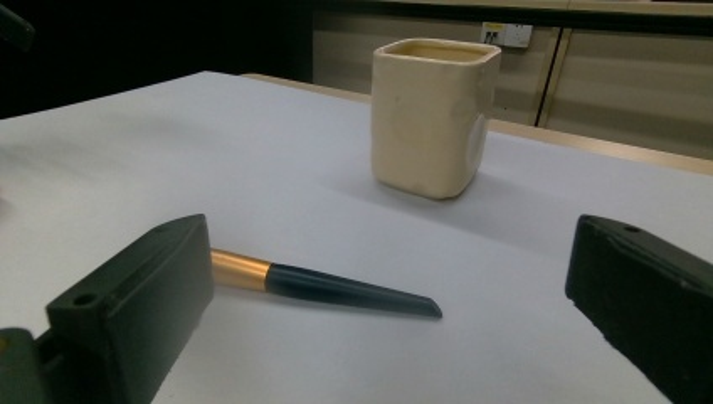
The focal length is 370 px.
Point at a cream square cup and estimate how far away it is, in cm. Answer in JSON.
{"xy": [434, 76], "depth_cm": 24.1}
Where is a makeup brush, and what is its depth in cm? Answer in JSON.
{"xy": [241, 271], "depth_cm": 20.8}
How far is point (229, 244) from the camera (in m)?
0.249
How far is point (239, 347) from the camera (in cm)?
18.2
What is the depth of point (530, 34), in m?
1.258
